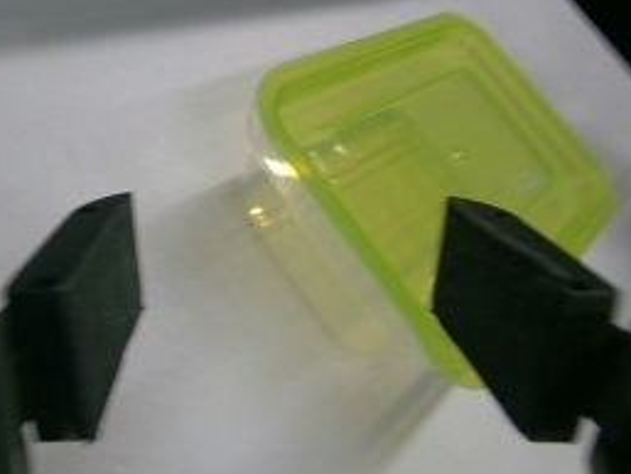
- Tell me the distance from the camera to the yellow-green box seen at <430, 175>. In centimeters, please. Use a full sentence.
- The image puts the yellow-green box seen at <430, 175> at a depth of 24.9 cm.
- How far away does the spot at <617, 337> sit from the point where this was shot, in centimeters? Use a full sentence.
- The camera is separated from the spot at <617, 337> by 8.0 cm.
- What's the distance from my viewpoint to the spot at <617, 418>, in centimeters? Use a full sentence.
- The distance from the camera to the spot at <617, 418> is 7.4 cm.
